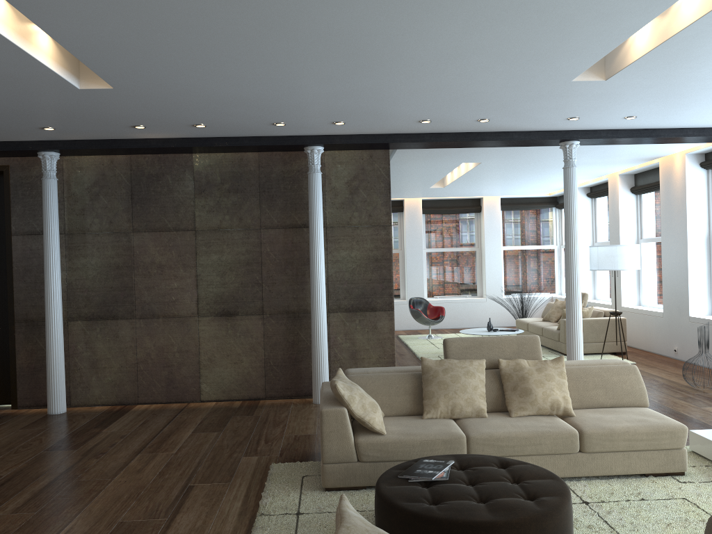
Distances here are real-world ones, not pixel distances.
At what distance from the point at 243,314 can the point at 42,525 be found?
359cm

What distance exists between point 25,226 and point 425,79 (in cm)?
499

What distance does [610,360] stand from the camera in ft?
16.9

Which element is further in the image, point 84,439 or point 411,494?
point 84,439

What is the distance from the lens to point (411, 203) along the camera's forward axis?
46.2 ft

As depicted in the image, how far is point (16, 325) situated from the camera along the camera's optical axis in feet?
23.3

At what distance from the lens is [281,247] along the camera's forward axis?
722 centimetres

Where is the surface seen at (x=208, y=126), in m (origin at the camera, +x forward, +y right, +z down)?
(6.22, -1.48, -1.42)

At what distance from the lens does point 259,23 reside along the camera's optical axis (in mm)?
3618

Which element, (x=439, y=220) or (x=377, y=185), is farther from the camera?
(x=439, y=220)

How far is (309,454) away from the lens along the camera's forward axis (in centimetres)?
511

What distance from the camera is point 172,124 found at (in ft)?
20.1

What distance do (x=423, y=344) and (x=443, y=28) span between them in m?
8.25

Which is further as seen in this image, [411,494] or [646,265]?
[646,265]

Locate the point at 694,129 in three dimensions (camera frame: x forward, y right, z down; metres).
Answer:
(6.98, 3.83, -1.56)

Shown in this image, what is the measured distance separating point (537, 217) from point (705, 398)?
27.3ft

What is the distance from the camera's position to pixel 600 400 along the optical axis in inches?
189

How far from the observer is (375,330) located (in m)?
7.27

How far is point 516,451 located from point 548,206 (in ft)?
36.4

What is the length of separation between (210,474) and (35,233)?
404 cm

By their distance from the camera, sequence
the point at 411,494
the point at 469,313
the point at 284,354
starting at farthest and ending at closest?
the point at 469,313 > the point at 284,354 > the point at 411,494

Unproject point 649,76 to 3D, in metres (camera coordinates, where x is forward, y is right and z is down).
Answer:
(4.94, 2.35, -1.52)

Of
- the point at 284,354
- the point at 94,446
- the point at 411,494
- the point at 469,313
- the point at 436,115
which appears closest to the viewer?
the point at 411,494
